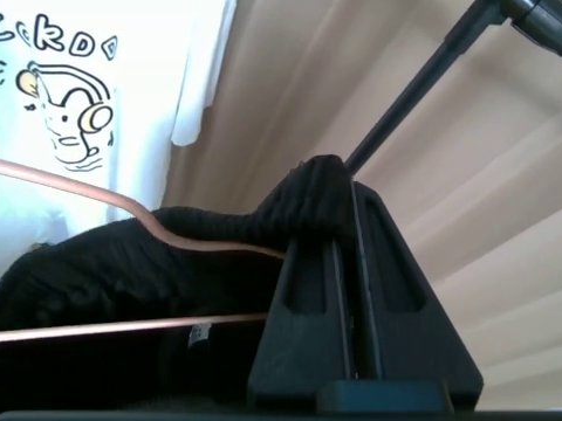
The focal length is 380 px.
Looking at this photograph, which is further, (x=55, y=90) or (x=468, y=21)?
(x=55, y=90)

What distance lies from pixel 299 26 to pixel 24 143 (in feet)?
1.56

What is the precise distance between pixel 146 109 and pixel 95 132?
86 mm

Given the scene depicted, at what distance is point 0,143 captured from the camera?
0.60 meters

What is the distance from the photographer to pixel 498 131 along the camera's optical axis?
0.58m

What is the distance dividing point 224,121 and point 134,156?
177 millimetres

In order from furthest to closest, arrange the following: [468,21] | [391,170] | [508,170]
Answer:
1. [391,170]
2. [508,170]
3. [468,21]

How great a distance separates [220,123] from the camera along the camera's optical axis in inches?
29.50

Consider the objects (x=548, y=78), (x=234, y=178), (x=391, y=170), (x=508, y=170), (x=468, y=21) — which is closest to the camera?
(x=468, y=21)

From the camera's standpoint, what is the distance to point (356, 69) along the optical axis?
58.5cm

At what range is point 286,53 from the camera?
647 millimetres

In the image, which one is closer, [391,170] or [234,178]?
[391,170]

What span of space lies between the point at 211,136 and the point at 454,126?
0.46 meters

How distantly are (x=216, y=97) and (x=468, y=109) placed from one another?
16.82 inches

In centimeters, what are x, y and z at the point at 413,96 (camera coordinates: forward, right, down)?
(35.9, 12.9, -11.0)

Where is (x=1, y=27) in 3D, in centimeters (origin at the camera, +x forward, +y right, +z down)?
(47.4, -32.9, -21.7)

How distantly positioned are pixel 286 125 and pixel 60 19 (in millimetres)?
418

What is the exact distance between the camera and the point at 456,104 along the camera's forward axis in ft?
1.96

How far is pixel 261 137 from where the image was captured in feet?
2.78

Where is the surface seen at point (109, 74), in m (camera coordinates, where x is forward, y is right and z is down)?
(0.549, -0.237, -0.190)

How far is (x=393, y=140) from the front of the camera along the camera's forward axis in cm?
72.8

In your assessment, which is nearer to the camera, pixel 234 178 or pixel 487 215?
pixel 487 215

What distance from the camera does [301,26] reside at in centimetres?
59.6
